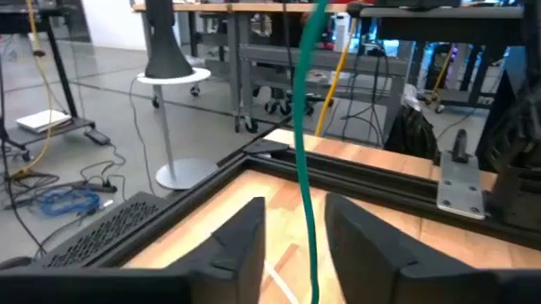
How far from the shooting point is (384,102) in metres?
1.844

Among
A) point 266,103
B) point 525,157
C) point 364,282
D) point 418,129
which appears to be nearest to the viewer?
point 364,282

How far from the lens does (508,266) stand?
1.027 ft

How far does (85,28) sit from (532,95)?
20.407ft

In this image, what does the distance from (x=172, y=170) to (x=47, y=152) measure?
107.3 centimetres

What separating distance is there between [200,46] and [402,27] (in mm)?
3097

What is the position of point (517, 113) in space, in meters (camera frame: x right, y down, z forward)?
(0.251, -0.039, 0.306)

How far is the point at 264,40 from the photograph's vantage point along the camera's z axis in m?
2.387

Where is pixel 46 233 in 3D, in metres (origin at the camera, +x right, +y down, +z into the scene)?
(-1.082, 0.396, 1.422)

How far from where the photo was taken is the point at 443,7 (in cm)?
62.1

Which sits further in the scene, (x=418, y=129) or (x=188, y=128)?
(x=188, y=128)

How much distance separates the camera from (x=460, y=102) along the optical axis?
9.823ft

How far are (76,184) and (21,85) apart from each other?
2.401m

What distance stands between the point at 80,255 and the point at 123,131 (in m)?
2.217

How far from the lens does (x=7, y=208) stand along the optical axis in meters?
1.591

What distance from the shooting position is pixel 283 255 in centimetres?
32.8

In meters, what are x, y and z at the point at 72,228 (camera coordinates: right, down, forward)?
(-0.982, 0.377, 1.458)

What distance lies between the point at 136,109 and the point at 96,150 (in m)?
0.961

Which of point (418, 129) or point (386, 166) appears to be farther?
point (418, 129)

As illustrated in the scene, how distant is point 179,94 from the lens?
355.0 centimetres

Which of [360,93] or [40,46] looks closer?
[360,93]

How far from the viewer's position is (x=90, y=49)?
533.5cm

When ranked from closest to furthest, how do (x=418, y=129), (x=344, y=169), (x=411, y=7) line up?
(x=344, y=169) → (x=411, y=7) → (x=418, y=129)
